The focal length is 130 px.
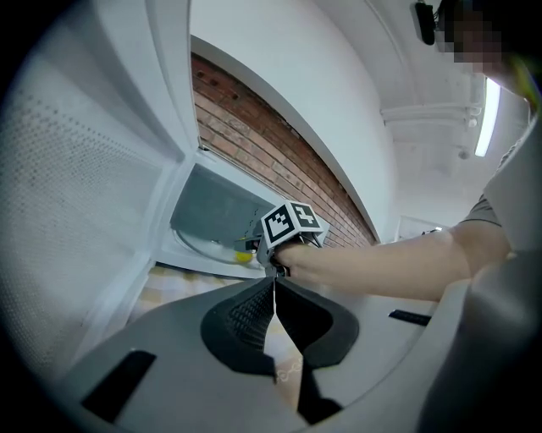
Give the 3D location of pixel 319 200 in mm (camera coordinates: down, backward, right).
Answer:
(-112, -856, 331)

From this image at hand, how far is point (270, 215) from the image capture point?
23.4 cm

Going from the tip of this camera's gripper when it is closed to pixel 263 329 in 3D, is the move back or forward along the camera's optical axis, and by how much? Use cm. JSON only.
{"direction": "back", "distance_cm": 2.7}

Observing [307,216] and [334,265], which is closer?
[334,265]

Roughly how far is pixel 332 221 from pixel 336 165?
47.9cm

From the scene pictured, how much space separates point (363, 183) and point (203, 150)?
119.0cm

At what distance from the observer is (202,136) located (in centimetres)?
41.1

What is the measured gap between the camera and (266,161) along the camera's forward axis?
23.01 inches

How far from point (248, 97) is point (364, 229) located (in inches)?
75.97

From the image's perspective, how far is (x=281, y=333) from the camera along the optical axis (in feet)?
0.612

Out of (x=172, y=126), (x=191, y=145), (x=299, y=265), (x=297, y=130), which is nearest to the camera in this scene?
(x=172, y=126)

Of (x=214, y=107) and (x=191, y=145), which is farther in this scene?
(x=214, y=107)

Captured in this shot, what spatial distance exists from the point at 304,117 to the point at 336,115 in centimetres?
30.7

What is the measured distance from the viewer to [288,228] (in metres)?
0.203

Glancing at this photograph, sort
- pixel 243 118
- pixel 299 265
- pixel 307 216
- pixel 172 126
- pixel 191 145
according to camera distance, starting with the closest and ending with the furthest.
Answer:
1. pixel 172 126
2. pixel 191 145
3. pixel 299 265
4. pixel 307 216
5. pixel 243 118

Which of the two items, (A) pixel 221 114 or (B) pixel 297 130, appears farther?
(B) pixel 297 130

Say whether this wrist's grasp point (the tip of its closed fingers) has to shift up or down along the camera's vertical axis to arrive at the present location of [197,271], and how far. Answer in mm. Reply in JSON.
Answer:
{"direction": "down", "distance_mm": 74}

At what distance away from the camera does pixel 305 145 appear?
2.241ft

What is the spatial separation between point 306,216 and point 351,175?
32.29 inches

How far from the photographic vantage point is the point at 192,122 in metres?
0.104

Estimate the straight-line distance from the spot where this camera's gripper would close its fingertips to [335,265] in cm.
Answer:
10.2

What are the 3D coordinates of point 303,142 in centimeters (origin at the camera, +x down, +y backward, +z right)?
(-42.7, -67.1, 18.2)

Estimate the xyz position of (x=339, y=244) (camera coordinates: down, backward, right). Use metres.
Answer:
(0.291, -1.189, 0.675)

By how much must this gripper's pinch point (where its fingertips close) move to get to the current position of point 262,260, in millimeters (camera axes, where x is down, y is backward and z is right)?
(29, -117, -26)

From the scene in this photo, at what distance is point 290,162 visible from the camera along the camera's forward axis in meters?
0.660

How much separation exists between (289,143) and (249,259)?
60.2 cm

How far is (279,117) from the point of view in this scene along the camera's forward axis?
1.815ft
